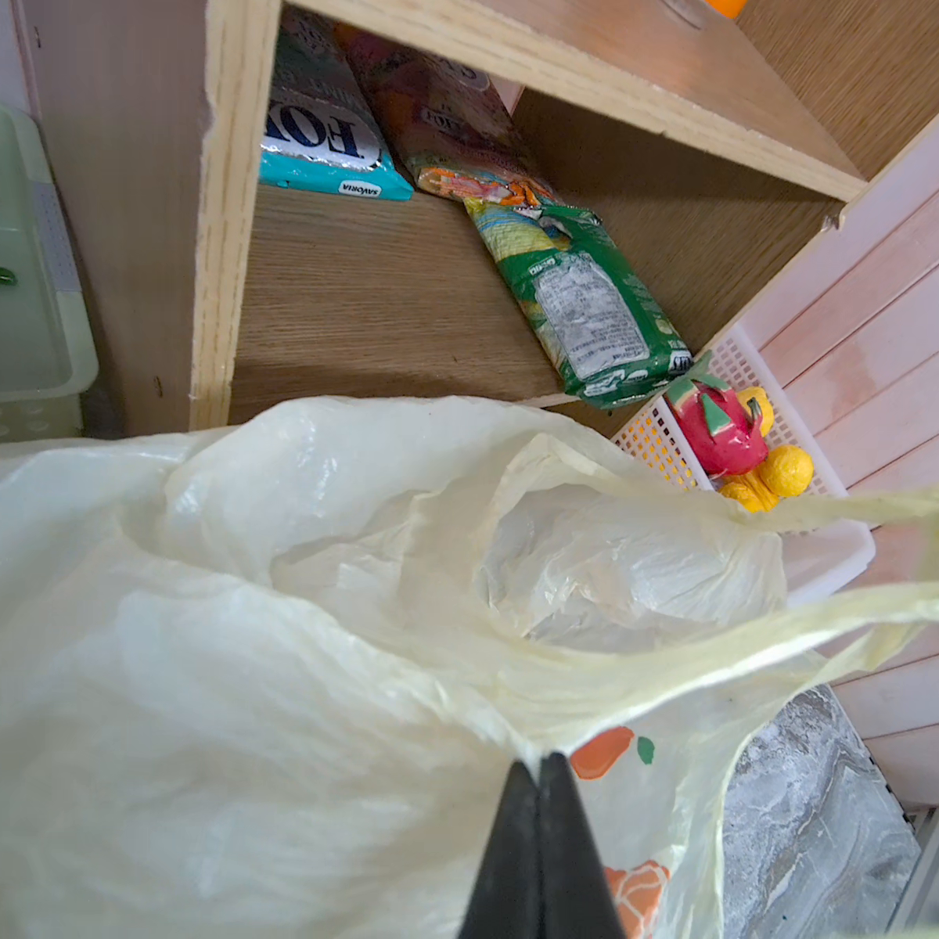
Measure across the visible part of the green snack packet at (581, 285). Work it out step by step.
Real size ≈ 14.3 cm
Edge pixels: (538, 206), (642, 398)
Size in pixels = √((642 - 538)² + (398 - 206)²) = 218 px
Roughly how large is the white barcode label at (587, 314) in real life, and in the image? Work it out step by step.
Real size ≈ 6.5 cm
Edge pixels: (561, 263), (614, 365)
Size in pixels = √((614 - 561)² + (365 - 263)²) = 115 px
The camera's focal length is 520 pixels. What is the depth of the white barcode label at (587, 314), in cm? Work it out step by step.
Depth = focal length · real size / size in pixels = 520 · 6.5 / 115 = 29.4 cm
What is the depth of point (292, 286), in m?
0.245
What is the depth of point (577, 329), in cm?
29.7
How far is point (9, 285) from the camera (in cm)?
34.4
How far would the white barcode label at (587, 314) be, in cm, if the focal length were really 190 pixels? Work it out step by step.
Depth = focal length · real size / size in pixels = 190 · 6.5 / 115 = 10.7 cm
